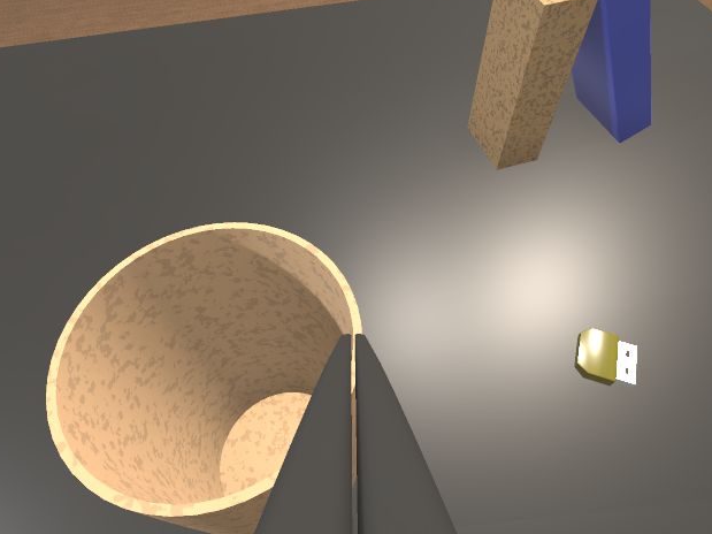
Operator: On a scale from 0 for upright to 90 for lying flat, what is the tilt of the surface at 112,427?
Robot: Roughly 1 deg
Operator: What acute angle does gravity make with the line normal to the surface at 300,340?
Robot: Roughly 88 deg
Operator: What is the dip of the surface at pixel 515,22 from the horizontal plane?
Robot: Roughly 90 deg
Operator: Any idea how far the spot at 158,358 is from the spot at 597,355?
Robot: Roughly 24.7 centimeters
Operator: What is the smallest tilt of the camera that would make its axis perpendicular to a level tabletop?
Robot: Roughly 34 deg
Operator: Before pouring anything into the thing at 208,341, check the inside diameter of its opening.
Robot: Roughly 8.5 centimeters
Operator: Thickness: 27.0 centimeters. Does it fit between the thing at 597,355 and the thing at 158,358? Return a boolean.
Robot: False
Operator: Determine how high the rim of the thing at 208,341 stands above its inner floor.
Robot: Roughly 14.9 centimeters
